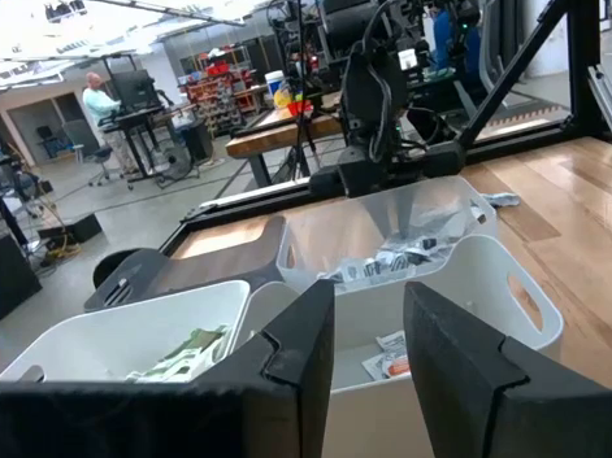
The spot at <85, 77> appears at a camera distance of 4493 mm.
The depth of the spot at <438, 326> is 78 mm.
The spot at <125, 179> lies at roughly 5006 mm from the camera.
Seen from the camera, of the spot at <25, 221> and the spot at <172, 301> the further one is the spot at <25, 221>.
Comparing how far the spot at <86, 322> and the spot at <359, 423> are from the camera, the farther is the spot at <86, 322>.
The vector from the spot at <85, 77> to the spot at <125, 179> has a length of 1136 mm.
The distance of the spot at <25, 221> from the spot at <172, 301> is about 4220 mm.
